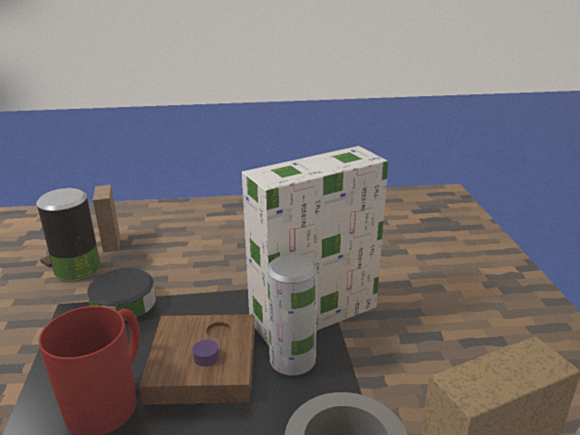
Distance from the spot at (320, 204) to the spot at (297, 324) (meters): 0.134 meters
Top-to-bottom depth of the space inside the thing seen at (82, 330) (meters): 0.099 meters
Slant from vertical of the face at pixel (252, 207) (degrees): 0 degrees
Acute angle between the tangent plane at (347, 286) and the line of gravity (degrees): 0 degrees
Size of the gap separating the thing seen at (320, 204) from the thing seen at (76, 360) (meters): 0.139 meters
